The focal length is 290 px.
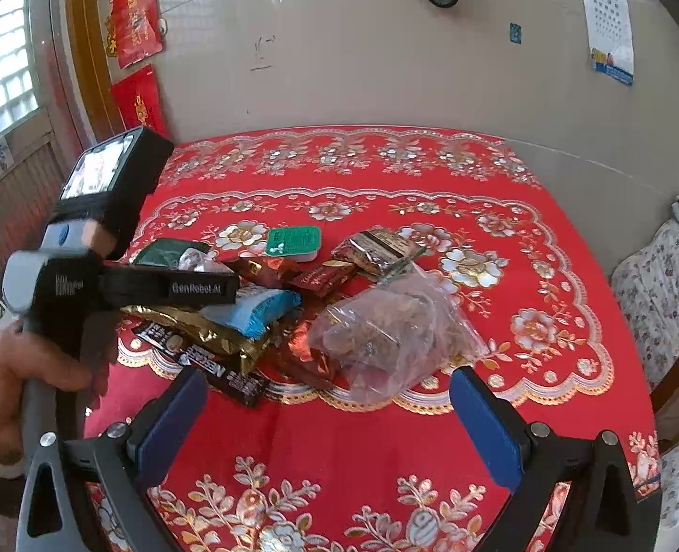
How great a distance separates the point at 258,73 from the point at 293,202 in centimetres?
41.3

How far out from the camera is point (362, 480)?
0.14 metres

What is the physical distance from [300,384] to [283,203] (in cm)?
24.2

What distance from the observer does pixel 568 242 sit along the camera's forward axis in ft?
0.92

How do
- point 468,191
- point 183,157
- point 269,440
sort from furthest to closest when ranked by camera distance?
point 183,157, point 468,191, point 269,440

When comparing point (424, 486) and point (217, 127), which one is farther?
point (217, 127)

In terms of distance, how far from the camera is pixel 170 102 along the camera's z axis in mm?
558

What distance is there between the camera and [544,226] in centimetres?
30.5

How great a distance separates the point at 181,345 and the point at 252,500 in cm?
13.2

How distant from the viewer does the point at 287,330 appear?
207 mm

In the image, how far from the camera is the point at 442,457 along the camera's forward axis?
0.15 m

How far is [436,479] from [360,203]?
301 mm

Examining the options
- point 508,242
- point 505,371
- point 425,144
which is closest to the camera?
point 505,371

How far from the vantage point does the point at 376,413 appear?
0.17 meters

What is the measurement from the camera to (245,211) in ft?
1.16

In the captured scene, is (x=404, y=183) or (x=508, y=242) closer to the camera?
(x=508, y=242)

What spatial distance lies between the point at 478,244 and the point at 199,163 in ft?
1.69

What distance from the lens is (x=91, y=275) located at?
9.4 cm

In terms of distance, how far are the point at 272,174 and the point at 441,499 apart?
445 millimetres

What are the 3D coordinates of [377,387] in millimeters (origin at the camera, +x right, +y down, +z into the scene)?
(26, 74, 183)

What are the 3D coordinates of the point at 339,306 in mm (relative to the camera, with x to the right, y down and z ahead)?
(0, 19, 177)

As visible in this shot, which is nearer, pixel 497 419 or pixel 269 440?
pixel 497 419

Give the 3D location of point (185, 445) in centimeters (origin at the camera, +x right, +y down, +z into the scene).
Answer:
(-10.7, 11.8, 15.8)
